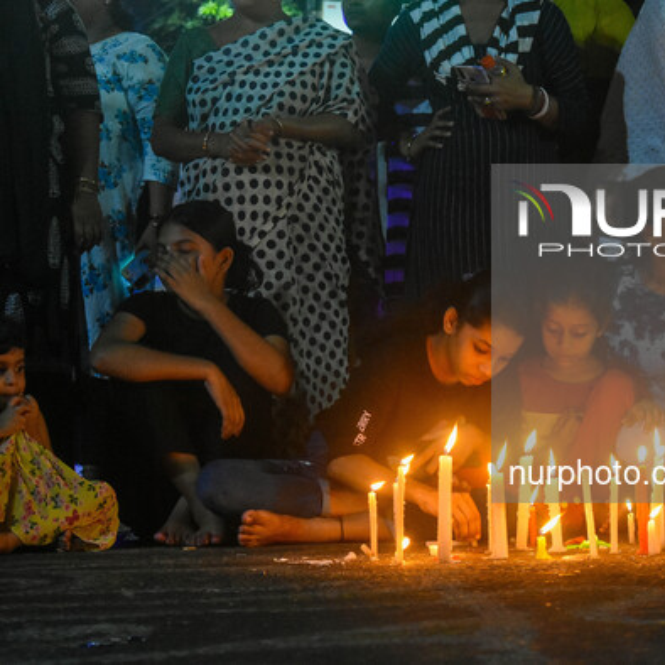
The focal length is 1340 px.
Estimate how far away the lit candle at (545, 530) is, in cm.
361.4
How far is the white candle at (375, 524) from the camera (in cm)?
363.3
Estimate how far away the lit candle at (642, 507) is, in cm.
372.7
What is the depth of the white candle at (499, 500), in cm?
365.2
